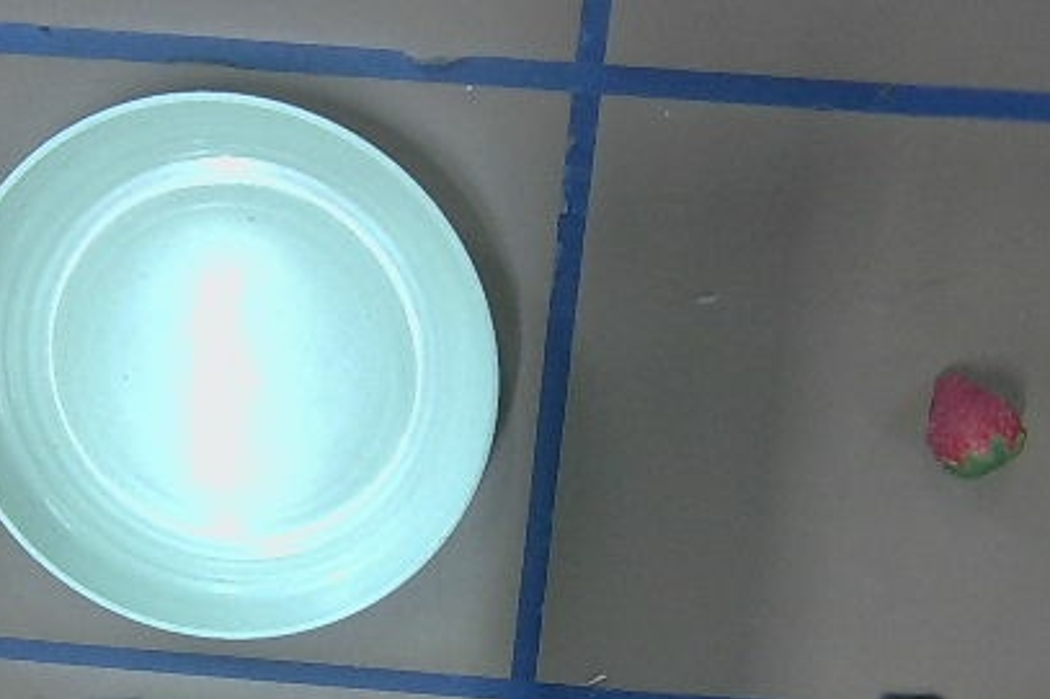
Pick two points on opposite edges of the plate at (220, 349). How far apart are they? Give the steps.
Physical size ≈ 19.5 cm
Edge pixels: (220, 94), (220, 635)
Apparent size = 635 - 94 = 541 px
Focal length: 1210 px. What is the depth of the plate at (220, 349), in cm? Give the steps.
Distance = focal length · physical size / apparent size = 1210 · 19.5 / 541 = 43.6 cm
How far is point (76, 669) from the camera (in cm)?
48.9
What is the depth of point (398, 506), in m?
0.444
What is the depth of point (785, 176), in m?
0.418
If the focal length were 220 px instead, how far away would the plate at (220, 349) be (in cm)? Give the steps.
Distance = focal length · physical size / apparent size = 220 · 19.5 / 541 = 7.9 cm
